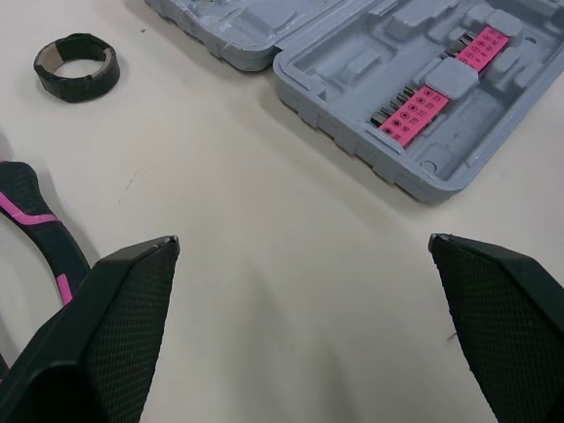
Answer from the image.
In camera coordinates, point column 527, row 277 has a depth of 0.069 meters.
In this image, the depth of point column 103, row 31 is roughly 0.246 meters.
The range from the camera to point column 514, row 88 is 0.226 meters.
Looking through the camera, point column 486, row 3 is about 0.271 meters away.
Along the camera's viewing axis, point column 240, row 117 is 0.215 meters out.
A straight line from point column 240, row 117 to point column 514, row 88 would be 0.162 meters long.
The distance from the camera to point column 290, row 404 is 0.143 meters.
